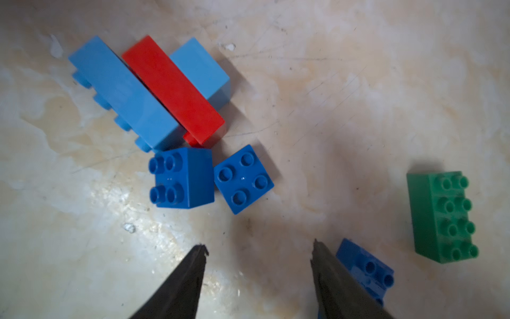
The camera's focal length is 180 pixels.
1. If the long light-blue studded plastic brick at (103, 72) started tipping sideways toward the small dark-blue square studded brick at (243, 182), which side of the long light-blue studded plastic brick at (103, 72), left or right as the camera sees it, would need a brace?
right
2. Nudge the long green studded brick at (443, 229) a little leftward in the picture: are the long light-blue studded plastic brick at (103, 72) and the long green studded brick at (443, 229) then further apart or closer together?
closer together
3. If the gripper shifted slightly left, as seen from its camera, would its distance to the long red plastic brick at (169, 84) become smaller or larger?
smaller
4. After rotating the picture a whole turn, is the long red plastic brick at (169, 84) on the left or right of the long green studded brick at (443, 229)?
left
